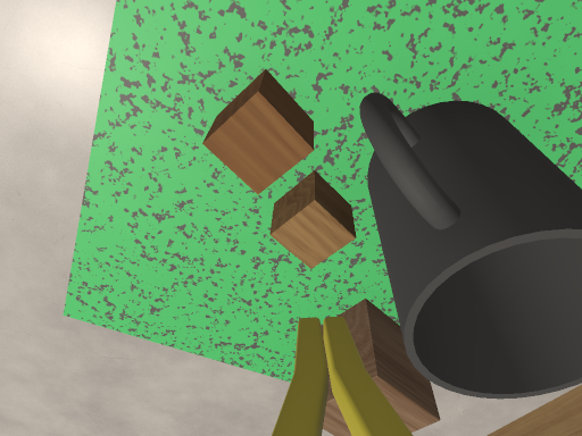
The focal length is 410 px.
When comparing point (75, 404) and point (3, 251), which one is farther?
point (75, 404)

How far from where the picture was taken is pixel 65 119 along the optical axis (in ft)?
0.686

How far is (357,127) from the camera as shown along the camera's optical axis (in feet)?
0.672

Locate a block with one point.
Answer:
[262,133]

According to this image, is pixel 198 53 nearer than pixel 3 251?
Yes

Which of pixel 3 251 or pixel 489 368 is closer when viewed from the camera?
pixel 489 368

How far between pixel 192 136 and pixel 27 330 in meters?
0.211

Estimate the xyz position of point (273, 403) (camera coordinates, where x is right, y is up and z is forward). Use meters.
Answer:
(-0.015, -0.154, 0.343)

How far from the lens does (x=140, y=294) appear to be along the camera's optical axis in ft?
0.907

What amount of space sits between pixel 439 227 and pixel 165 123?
5.66 inches

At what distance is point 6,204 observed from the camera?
9.46 inches

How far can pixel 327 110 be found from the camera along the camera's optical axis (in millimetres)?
201

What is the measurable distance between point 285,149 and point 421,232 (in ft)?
0.224

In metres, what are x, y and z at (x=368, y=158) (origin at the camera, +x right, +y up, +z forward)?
(0.040, 0.031, 0.214)

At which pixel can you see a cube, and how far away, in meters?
(313,220), 0.200 meters

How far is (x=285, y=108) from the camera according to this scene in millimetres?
179

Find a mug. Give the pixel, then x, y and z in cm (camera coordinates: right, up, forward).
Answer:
(500,203), at (6.3, 0.4, 12.4)

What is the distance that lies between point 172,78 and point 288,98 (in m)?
0.056

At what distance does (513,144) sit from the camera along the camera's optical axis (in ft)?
0.508

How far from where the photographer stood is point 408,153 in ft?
0.400
